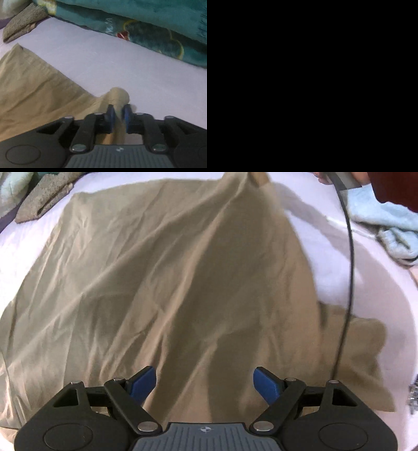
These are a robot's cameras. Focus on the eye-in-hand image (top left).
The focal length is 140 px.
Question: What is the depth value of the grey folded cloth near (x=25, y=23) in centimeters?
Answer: 45.4

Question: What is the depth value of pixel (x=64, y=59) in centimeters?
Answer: 33.4

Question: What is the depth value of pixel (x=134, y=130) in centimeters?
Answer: 9.1

